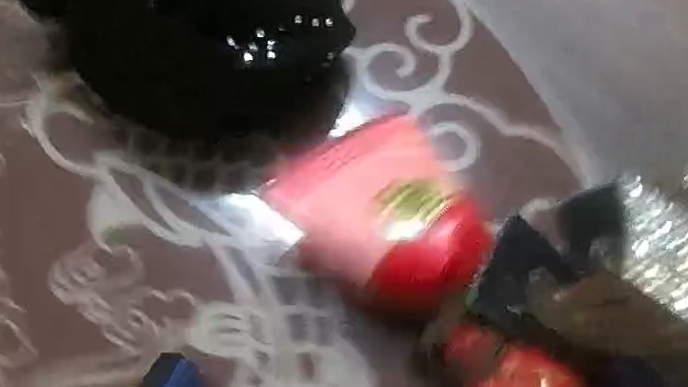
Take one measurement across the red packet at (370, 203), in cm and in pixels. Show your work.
True span ≈ 4.7 cm
Edges: (326, 144), (442, 300)
Span in the image = √((442 - 326)² + (300 - 144)²) = 194 px
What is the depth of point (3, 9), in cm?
18.1
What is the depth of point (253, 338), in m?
0.15
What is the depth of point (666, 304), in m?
0.10
